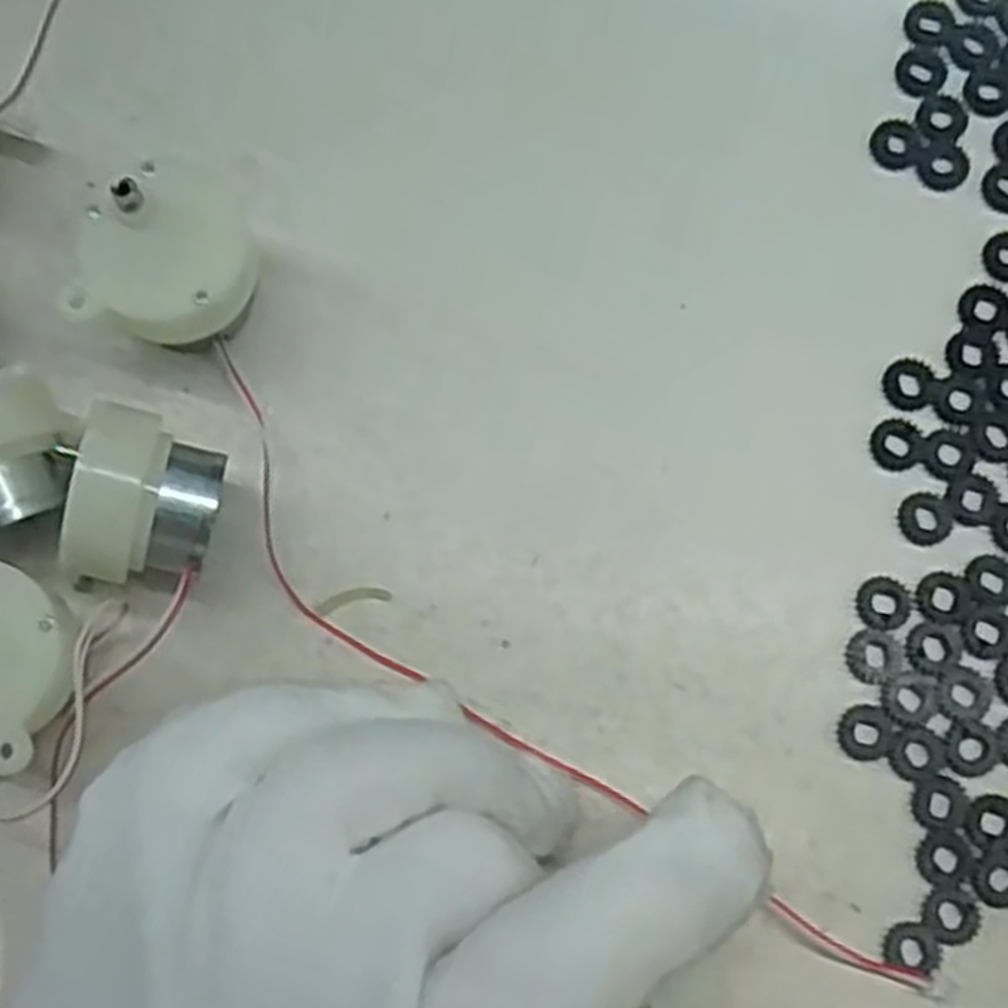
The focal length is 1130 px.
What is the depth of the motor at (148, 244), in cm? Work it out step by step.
Opposite edges: (78, 233), (258, 281)
Actual size ≈ 3.6 cm
Size in pixels = √((258 − 78)² + (281 − 233)²) = 186 px
Distance = focal length × actual size / size in pixels = 1130 × 3.6 / 186 = 21.9 cm
